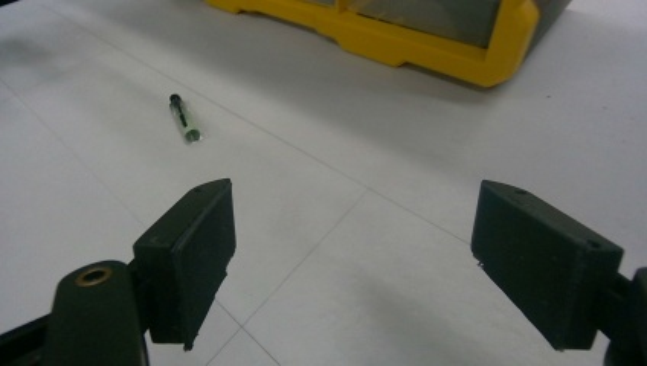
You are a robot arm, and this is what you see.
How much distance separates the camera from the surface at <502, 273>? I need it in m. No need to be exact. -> About 0.09m.
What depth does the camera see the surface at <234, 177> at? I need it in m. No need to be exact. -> It's 0.20m away.
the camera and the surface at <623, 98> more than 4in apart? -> yes
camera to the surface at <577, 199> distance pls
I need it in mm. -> Depth: 162mm.
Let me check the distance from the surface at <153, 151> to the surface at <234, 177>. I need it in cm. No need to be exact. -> approx 7cm
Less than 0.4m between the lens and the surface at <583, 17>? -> yes
